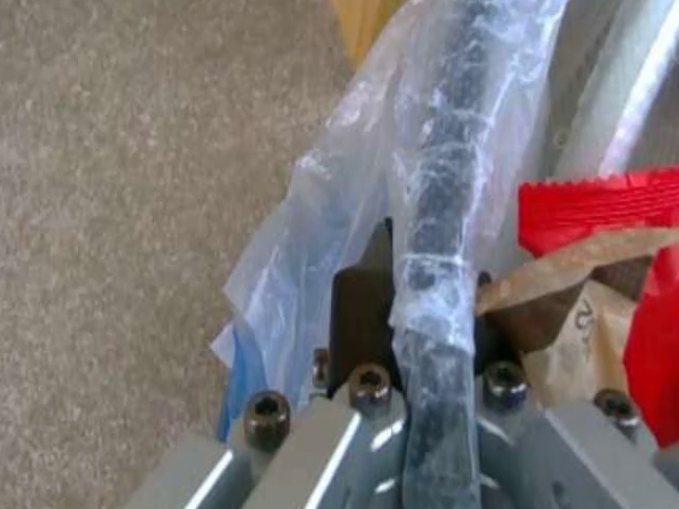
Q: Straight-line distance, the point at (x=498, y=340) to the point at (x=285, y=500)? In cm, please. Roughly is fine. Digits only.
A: 6
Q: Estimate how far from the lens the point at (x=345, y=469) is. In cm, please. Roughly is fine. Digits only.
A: 8
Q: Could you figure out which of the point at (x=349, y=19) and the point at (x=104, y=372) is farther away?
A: point at (x=349, y=19)
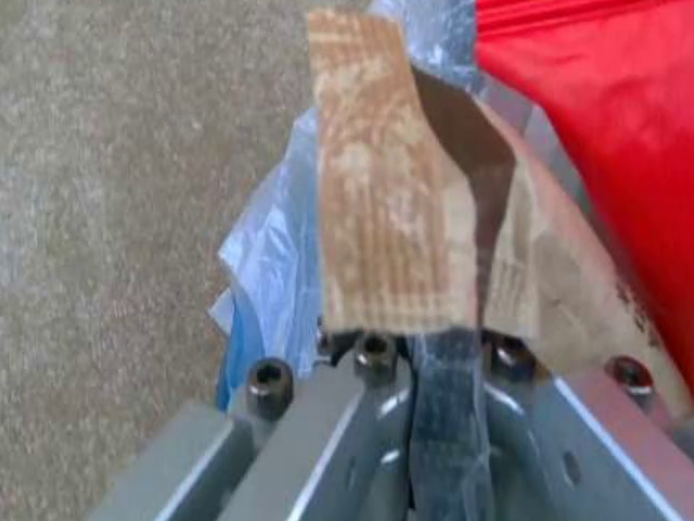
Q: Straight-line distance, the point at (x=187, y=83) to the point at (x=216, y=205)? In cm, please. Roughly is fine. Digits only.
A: 8
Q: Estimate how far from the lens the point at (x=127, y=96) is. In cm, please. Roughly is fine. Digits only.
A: 41
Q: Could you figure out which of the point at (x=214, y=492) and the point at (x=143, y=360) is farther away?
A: point at (x=143, y=360)
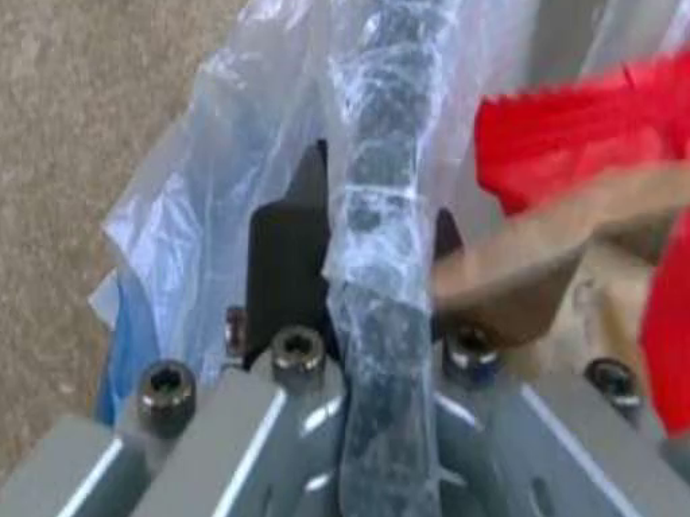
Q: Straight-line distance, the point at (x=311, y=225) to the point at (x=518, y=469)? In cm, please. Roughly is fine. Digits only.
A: 4
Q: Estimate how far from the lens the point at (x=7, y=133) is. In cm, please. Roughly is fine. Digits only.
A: 37
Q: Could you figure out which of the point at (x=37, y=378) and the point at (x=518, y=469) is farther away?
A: point at (x=37, y=378)
